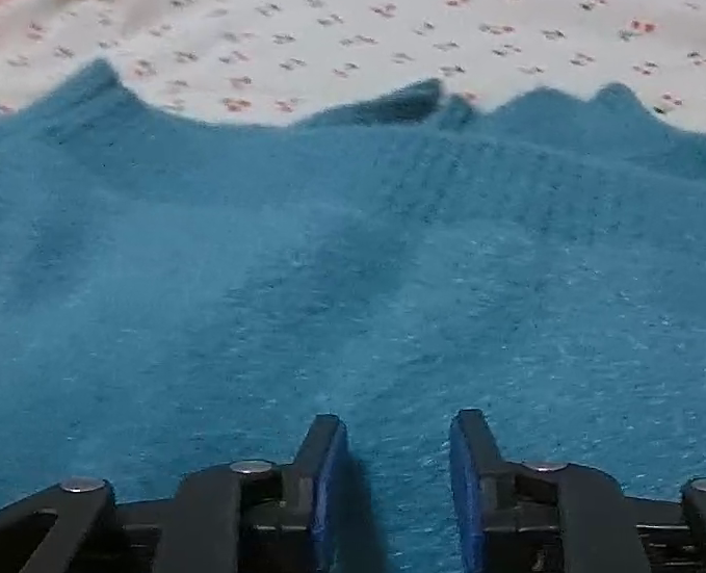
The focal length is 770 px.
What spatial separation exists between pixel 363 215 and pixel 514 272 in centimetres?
5.1

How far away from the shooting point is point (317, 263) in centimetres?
22.0

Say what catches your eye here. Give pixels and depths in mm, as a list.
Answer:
- fuzzy teal sweater (426, 297): 207 mm

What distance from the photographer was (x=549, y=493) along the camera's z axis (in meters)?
0.096

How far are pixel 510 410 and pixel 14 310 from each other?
0.157 m

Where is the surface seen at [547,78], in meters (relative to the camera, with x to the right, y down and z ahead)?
(0.097, -0.104, 0.370)

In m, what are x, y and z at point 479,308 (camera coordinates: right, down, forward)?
(0.033, 0.006, 0.202)

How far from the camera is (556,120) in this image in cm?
30.7

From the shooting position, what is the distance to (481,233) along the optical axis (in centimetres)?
22.4

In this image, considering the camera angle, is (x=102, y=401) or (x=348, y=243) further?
(x=348, y=243)

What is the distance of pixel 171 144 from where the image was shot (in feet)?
0.967

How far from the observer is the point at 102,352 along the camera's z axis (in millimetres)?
211

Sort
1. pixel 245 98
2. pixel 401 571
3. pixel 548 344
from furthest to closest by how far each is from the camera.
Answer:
pixel 245 98 → pixel 548 344 → pixel 401 571

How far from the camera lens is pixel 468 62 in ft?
1.289

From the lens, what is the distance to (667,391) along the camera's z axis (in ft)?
0.568

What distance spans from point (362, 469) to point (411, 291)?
0.224 feet

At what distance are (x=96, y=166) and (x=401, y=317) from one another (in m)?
0.151

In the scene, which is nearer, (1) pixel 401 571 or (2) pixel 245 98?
(1) pixel 401 571
